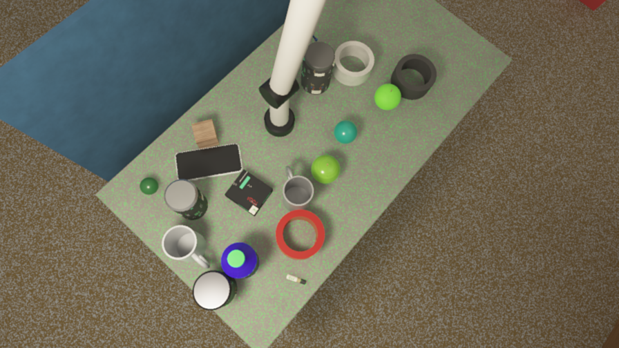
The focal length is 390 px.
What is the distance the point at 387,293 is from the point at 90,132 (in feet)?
3.77

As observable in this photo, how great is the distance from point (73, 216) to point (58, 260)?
0.17m

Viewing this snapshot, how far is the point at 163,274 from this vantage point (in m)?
1.46

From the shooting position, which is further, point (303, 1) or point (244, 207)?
point (244, 207)

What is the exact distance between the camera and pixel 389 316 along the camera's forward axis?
4.851ft

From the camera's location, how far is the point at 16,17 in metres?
1.70

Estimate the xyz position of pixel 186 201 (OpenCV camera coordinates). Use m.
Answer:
(-0.242, 0.054, 0.776)

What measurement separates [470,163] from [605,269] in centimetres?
67.3

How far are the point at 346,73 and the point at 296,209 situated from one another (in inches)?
14.10

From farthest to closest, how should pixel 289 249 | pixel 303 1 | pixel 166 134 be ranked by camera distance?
1. pixel 166 134
2. pixel 289 249
3. pixel 303 1

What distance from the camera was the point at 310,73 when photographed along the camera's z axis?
2.937 ft

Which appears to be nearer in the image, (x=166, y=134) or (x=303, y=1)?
(x=303, y=1)

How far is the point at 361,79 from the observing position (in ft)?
3.21

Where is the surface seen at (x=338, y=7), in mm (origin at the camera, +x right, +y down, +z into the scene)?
(80, -450, 1064)

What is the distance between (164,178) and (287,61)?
1.502ft

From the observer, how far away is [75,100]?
3.139 ft

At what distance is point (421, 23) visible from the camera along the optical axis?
3.510 feet

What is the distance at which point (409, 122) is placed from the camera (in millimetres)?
989

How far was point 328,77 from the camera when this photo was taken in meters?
0.92

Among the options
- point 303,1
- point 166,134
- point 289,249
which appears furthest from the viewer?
point 166,134

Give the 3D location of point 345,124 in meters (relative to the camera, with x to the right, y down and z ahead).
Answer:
(0.083, -0.115, 0.915)

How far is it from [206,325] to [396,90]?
106.5cm

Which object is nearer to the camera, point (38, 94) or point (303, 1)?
point (303, 1)
